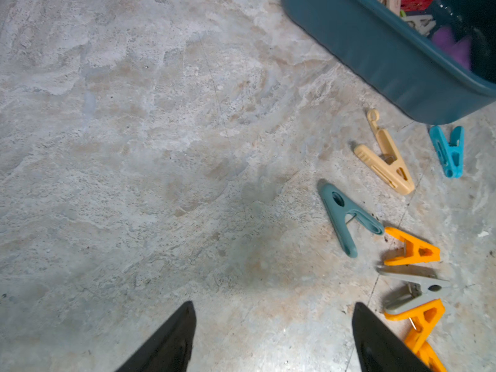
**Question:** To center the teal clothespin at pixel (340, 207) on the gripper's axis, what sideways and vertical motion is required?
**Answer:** 53 mm to the right; 1 mm up.

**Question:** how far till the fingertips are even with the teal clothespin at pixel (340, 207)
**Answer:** About 79 mm.

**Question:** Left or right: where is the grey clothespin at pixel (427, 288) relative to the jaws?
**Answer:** Right.

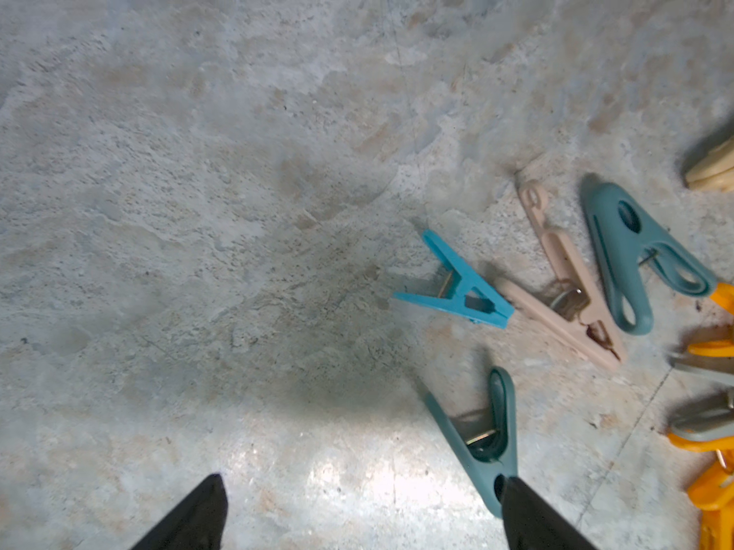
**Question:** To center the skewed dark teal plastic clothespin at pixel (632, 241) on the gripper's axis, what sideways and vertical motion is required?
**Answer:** 103 mm to the right; 49 mm up.

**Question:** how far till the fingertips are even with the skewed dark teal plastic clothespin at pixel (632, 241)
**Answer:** About 59 mm.

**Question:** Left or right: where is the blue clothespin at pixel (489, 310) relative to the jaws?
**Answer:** Right.

